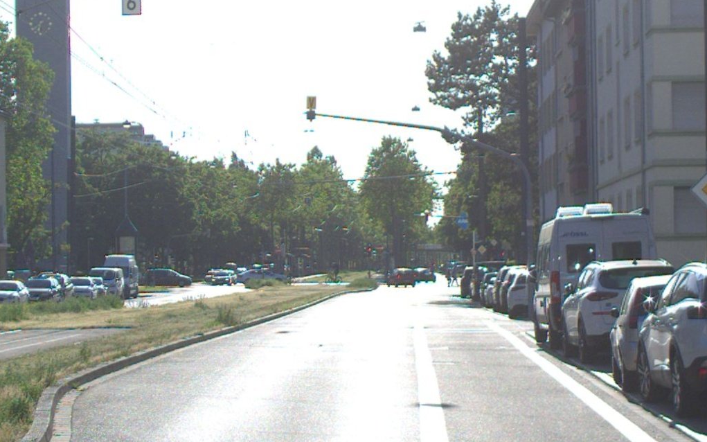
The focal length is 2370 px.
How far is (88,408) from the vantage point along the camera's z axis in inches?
982

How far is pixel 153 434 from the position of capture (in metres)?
21.1

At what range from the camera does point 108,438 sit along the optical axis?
67.7 feet

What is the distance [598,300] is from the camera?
39386 mm

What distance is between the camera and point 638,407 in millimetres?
28028

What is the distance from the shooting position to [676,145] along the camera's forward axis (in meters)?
71.9

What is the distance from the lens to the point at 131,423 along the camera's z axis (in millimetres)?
22554

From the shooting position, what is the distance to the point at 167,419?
912 inches
